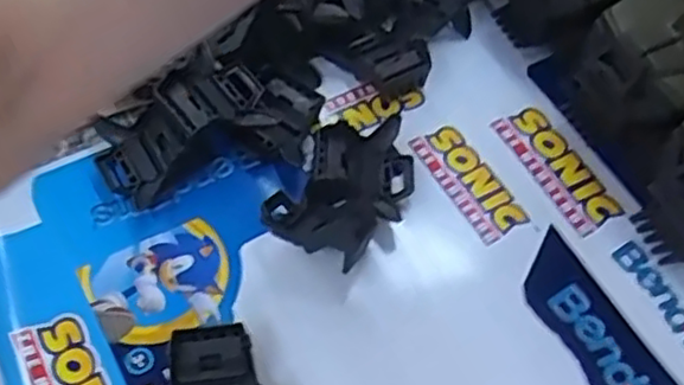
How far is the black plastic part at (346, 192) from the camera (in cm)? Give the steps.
Edges: (399, 114), (301, 247)
Physical size ≈ 9.0 cm
Size in the image = √((399 - 301)² + (247 - 114)²) = 165 px
Focal length ≈ 760 px
Depth = focal length · physical size / size in the image = 760 · 9.0 / 165 = 41.5 cm
